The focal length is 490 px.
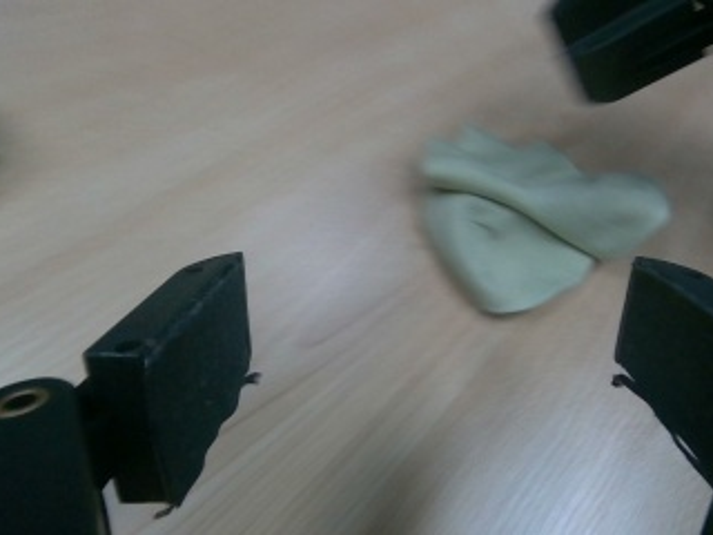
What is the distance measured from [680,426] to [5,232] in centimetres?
20.4

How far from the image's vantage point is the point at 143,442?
0.07 meters

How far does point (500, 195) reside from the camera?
8.22 inches

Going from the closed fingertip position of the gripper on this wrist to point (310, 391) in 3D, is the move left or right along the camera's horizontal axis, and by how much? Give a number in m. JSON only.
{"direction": "left", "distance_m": 0.032}

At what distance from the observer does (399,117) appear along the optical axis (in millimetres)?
242

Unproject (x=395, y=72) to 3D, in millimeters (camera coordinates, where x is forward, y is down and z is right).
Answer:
(266, -108, 22)

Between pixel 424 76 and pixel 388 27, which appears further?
pixel 388 27

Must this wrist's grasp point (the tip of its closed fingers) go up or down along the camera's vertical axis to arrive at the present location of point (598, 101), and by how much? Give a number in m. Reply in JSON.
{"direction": "up", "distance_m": 0.066}

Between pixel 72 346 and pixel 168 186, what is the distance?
7.2 centimetres

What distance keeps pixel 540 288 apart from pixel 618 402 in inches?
1.89

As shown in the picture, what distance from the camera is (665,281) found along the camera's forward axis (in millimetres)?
81

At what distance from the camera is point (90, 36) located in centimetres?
25.1

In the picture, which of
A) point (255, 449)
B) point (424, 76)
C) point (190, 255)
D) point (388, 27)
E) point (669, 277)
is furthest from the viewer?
point (388, 27)

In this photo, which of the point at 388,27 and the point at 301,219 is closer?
the point at 301,219

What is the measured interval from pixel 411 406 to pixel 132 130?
16.4 centimetres

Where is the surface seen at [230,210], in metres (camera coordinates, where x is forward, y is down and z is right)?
(0.192, -0.022, -0.049)

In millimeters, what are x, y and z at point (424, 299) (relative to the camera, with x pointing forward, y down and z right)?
(177, 12, 25)

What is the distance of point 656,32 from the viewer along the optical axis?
5.64 inches

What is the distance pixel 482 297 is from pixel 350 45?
0.580 feet

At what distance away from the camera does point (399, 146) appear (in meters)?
0.23

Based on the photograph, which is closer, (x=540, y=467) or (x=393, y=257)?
(x=540, y=467)

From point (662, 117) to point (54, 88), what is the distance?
1.056 feet

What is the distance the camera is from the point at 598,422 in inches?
6.09

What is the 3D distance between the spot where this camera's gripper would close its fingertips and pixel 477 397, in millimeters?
60

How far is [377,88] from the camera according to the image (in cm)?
25.5

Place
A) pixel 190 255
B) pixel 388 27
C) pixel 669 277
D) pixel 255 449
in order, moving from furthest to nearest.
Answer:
pixel 388 27 > pixel 190 255 > pixel 255 449 > pixel 669 277

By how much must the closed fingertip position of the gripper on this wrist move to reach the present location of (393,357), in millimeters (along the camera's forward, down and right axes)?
(49, 23, -5)
